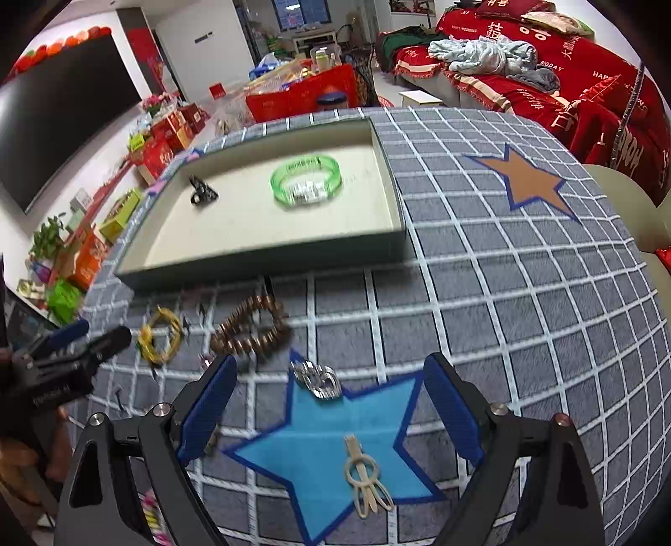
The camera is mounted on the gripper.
What's the range from the camera to the blue star (inches)? Just the number.
Answer:
5.4
Which is farther out, the cream hairpin or the silver clip?
Answer:
silver clip
Width of the silver clip please. I need it in inches. Just the number.
Answer:
0.7
